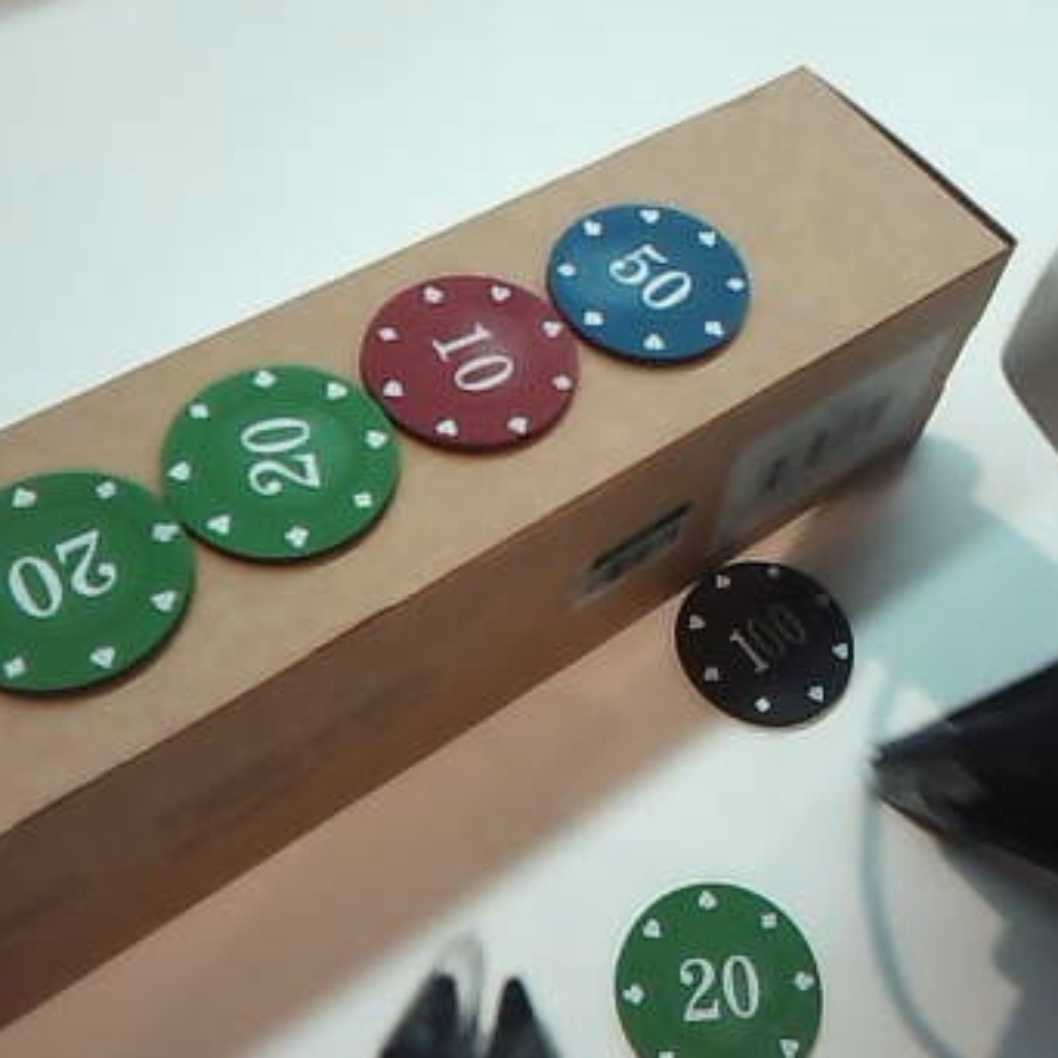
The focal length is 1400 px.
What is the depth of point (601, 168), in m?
0.284
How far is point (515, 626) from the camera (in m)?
0.262
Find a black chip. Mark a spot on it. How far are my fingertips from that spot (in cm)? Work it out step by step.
Where the fingertips would meet: at (470, 1036), depth: about 9.5 cm
Black chip: at (762, 638), depth: about 30.4 cm
Forward = object depth - fingertip depth = 30.4 - 9.5 = 20.9 cm
Right of the fingertips: about 4.3 cm
Down from the fingertips: about -0.2 cm
Distance = sqrt(forward^2 + right^2 + down^2) = sqrt(20.9^2 + 4.3^2 + (-0.2)^2) = 21.3 cm
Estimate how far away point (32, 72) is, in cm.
37.1
